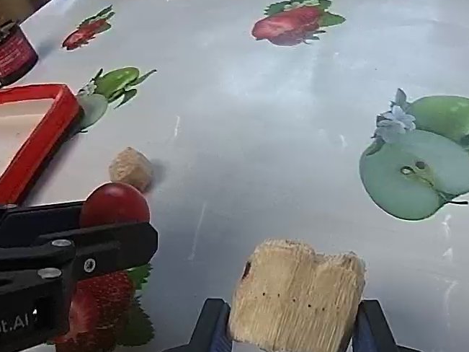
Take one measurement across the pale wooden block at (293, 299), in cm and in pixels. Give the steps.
True span ≈ 2.9 cm
Edges: (236, 287), (355, 312)
Span in the image = √((355 - 236)² + (312 - 287)²) = 122 px
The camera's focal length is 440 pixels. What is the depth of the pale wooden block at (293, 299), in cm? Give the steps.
Depth = focal length × true span / span in the image = 440 × 2.9 / 122 = 10.5 cm
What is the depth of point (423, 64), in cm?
26.8
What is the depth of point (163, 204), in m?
0.243
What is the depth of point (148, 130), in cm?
29.0
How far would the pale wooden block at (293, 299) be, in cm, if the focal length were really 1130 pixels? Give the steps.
Depth = focal length × true span / span in the image = 1130 × 2.9 / 122 = 26.9 cm
